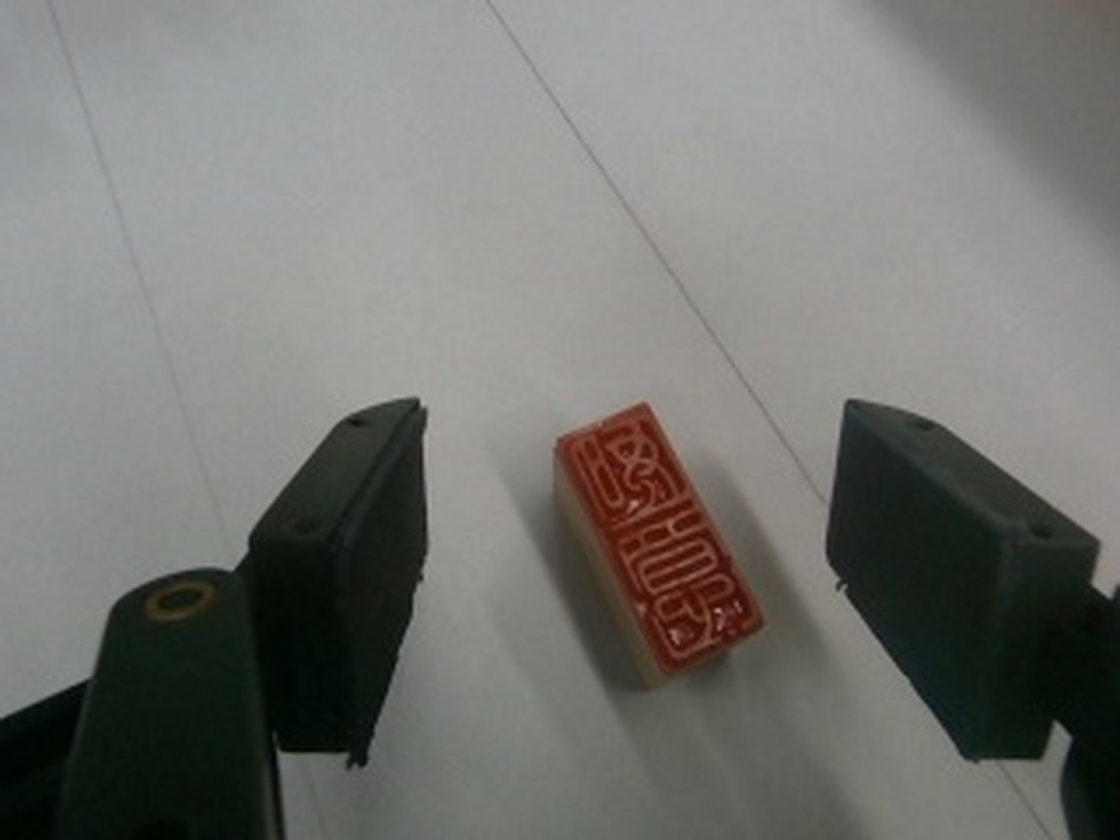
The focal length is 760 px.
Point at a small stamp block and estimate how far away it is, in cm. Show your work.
Pixel: (656, 540)
Edges: (592, 425), (708, 657)
Size in pixels = sqrt((708 - 592)^2 + (657 - 425)^2) = 259 px
True size ≈ 3.5 cm
Distance from the camera = focal length * true size / size in pixels = 760 * 3.5 / 259 = 10.3 cm
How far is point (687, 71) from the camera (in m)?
0.170
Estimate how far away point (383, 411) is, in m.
0.094
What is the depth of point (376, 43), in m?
0.173
